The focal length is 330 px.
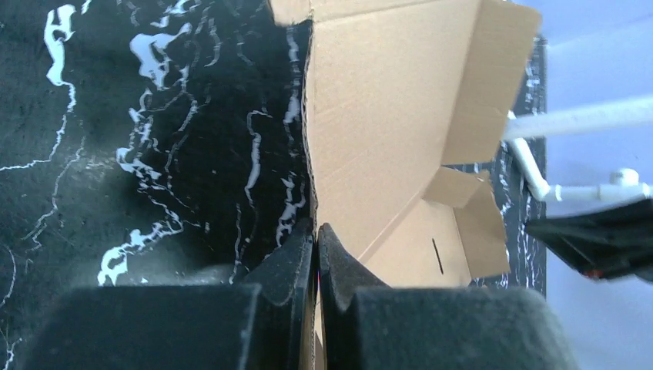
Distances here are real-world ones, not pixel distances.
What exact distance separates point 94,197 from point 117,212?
0.02 m

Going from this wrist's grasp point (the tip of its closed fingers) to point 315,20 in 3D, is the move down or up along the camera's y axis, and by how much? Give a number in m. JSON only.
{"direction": "up", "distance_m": 0.082}

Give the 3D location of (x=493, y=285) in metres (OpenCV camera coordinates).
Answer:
(0.302, 0.169, 0.575)

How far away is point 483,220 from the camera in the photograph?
46.5cm

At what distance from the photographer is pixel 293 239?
11.7 cm

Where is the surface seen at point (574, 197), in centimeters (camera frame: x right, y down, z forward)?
(50.5, 1.9, 65.4)

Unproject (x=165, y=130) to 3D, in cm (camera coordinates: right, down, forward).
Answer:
(-11.3, -4.2, 24.2)

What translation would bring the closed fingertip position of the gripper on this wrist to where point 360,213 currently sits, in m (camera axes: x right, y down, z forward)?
(0.031, 0.000, 0.086)

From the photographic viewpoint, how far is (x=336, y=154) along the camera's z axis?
175 mm

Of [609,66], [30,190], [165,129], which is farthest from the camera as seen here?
[609,66]

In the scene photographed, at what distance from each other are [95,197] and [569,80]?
0.97m

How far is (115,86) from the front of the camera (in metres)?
0.22

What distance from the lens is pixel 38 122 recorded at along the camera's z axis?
0.20 meters

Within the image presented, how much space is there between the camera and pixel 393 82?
20.9 cm

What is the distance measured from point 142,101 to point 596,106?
39.6 centimetres

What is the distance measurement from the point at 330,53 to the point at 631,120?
31.1 centimetres

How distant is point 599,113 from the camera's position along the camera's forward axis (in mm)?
307

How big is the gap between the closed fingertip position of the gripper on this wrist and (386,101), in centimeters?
10.3

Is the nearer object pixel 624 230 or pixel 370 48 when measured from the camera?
pixel 370 48

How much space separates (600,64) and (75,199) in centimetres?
99.5

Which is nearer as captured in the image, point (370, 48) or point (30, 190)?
point (370, 48)

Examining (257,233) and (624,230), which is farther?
(624,230)

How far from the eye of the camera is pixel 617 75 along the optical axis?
0.72 m

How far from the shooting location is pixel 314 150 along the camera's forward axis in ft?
0.50

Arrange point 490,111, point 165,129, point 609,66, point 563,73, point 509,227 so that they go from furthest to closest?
point 563,73
point 609,66
point 509,227
point 490,111
point 165,129

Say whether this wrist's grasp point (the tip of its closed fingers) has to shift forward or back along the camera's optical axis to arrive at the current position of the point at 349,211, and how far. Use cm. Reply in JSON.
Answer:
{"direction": "forward", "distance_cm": 6.7}

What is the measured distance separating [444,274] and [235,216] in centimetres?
32.7
